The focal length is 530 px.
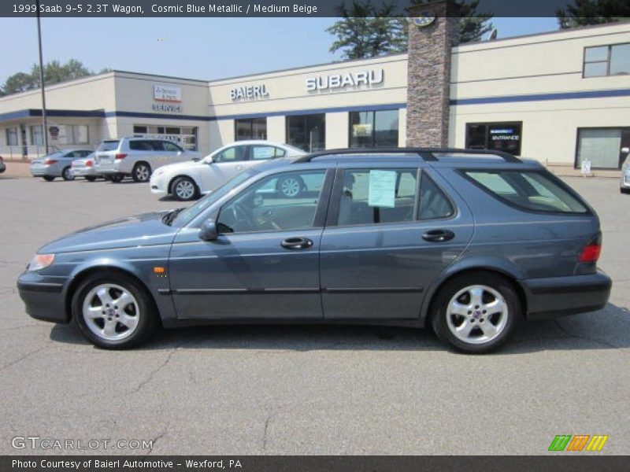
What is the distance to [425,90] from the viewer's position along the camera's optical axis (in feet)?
88.3

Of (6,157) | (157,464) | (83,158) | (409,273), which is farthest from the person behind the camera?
(6,157)

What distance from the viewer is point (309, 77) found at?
31.8 meters

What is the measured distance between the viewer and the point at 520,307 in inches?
167

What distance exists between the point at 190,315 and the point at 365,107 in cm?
2696

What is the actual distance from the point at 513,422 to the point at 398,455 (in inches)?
32.1

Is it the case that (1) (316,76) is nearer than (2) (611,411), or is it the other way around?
(2) (611,411)

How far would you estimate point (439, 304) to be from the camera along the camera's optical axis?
420 cm

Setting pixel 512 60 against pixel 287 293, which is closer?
pixel 287 293

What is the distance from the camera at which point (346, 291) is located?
4168mm

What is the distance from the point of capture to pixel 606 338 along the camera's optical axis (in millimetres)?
4547

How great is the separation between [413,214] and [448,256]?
17.3 inches

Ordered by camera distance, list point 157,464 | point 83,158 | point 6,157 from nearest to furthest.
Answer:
1. point 157,464
2. point 83,158
3. point 6,157

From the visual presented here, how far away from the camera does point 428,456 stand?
286cm

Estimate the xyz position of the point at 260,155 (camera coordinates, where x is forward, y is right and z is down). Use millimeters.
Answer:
(14133, -1452, -2142)

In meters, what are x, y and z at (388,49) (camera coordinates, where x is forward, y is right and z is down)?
(51.94, 7.18, -18.16)

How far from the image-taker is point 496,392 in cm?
359

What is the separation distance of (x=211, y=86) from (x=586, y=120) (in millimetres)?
24813

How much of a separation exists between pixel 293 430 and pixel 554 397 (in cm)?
175

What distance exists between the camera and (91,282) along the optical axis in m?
4.27

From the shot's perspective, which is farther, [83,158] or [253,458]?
[83,158]

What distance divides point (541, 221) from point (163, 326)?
315 centimetres

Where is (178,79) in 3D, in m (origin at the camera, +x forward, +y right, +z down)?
(36.56, -9.38, -10.73)
